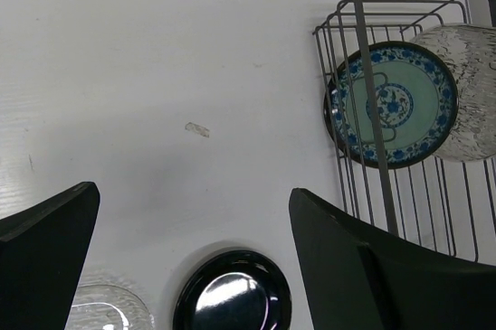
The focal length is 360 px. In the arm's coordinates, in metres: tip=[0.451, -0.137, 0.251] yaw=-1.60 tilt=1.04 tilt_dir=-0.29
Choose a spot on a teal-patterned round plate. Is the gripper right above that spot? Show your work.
Teal-patterned round plate: pixel (416, 90)
Spot straight below the gripper: (107, 189)
Gap right in the image ≈ 0.321 m
Gap up in the image ≈ 0.114 m
Image right, in the arm's axes = (cos(yaw), sin(yaw)) = (cos(-1.60), sin(-1.60)) = (-0.029, -1.000)
Image up, in the arm's axes = (-sin(yaw), cos(yaw)) = (1.000, -0.029)
Move = gap right × image right + gap up × image up = 0.321 × (-0.029, -1.000) + 0.114 × (1.000, -0.029) = (0.105, -0.324) m
Target = tip + move = (0.451, -0.137) + (0.105, -0.324) = (0.556, -0.461) m
Length of the move = √(0.105² + (-0.324)²) = 0.341 m
Lined up (within 0.02 m)? 0.341 ≥ 0.02, so no
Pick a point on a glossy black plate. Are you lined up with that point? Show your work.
Glossy black plate: pixel (233, 306)
Spot straight below the gripper: (107, 189)
Gap right in the image ≈ 0.146 m
Gap up in the image ≈ -0.133 m
Image right, in the arm's axes = (cos(yaw), sin(yaw)) = (cos(-1.60), sin(-1.60)) = (-0.029, -1.000)
Image up, in the arm's axes = (-sin(yaw), cos(yaw)) = (1.000, -0.029)
Move = gap right × image right + gap up × image up = 0.146 × (-0.029, -1.000) + (-0.133) × (1.000, -0.029) = (-0.137, -0.142) m
Target = tip + move = (0.451, -0.137) + (-0.137, -0.142) = (0.314, -0.279) m
Length of the move = √((-0.137)² + (-0.142)²) = 0.197 m
Lined up (within 0.02 m)? 0.197 ≥ 0.02, so no
